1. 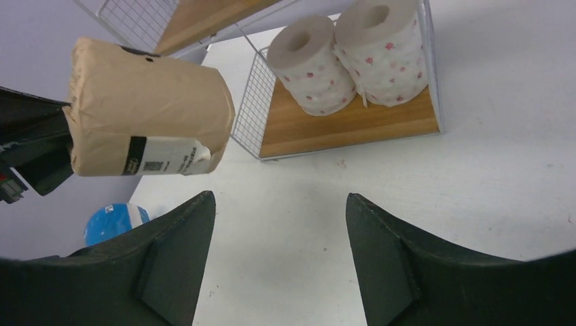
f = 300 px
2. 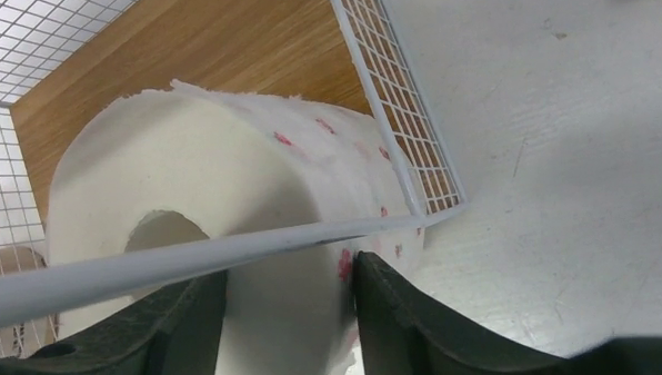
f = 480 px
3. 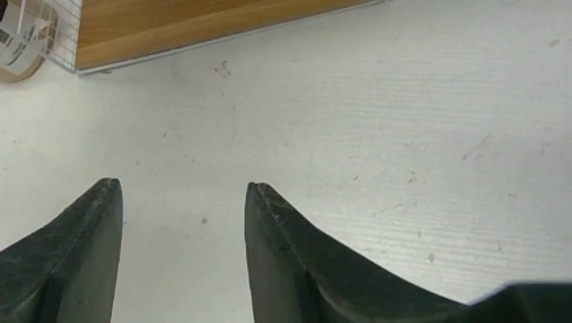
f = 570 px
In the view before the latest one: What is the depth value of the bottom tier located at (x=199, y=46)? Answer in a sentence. The distance from the camera to the bottom tier located at (x=199, y=46) is 0.280 m.
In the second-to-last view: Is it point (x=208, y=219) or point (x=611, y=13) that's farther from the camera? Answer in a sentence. Comparing point (x=208, y=219) with point (x=611, y=13), the object at greater depth is point (x=611, y=13).
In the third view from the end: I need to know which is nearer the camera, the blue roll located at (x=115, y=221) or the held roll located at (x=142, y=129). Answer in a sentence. Between the blue roll located at (x=115, y=221) and the held roll located at (x=142, y=129), the one that comes first in depth is the held roll.
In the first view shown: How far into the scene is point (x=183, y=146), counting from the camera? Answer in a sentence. The camera's distance to point (x=183, y=146) comes out to 0.232 m.
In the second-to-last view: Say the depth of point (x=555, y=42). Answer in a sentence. The z-distance from the camera to point (x=555, y=42) is 0.215 m.
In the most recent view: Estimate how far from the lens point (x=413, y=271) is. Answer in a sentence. As far as I can tell, point (x=413, y=271) is 0.381 m from the camera.
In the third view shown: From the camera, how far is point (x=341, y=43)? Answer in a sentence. The distance from the camera to point (x=341, y=43) is 0.442 m.
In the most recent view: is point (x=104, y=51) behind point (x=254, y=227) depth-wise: yep
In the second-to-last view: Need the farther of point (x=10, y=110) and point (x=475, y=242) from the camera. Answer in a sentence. Seen from the camera, of point (x=10, y=110) and point (x=475, y=242) the further one is point (x=10, y=110).
